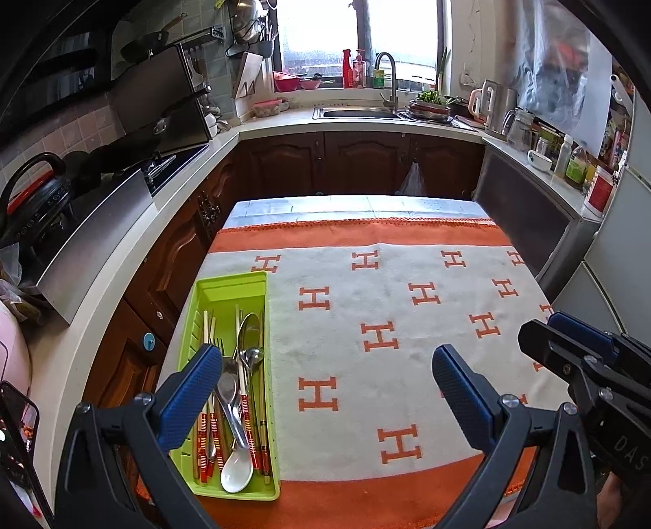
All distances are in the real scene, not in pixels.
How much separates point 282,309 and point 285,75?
4.623 feet

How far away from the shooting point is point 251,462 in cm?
19.8

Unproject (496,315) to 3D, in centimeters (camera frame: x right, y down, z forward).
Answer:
(28.2, 6.4, 33.5)

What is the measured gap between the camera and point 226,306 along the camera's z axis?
371mm

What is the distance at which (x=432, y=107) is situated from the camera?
916mm

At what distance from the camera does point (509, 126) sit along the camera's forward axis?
0.739m

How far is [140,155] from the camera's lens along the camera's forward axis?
54.9 centimetres

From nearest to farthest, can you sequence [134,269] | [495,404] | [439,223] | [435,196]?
[495,404] < [134,269] < [439,223] < [435,196]

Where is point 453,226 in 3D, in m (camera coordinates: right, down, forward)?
(0.291, -0.113, 0.504)

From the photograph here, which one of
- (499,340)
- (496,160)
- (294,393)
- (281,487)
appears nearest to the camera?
(281,487)

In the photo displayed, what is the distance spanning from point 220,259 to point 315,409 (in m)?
0.329

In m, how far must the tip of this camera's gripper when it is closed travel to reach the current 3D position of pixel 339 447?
0.184

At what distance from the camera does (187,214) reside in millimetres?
568

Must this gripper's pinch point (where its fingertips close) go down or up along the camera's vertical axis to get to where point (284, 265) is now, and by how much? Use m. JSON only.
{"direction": "up", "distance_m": 0.054}

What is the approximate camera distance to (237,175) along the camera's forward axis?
921mm

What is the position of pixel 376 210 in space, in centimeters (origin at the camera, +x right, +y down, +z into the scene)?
(12.0, -15.2, 55.6)

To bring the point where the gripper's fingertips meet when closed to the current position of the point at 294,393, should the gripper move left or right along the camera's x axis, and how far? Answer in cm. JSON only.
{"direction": "left", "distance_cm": 3.6}

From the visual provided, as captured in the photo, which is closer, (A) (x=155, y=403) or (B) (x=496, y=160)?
(A) (x=155, y=403)

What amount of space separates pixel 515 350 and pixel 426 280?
19.4cm

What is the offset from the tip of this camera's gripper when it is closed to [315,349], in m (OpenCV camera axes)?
(-0.012, 0.062, 0.190)

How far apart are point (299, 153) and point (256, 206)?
0.495 metres

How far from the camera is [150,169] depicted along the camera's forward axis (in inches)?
23.91

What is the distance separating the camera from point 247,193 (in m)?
1.017

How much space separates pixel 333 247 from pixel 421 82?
146.9 cm

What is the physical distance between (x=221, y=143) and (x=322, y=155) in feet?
1.366

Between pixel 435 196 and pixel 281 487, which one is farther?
pixel 435 196
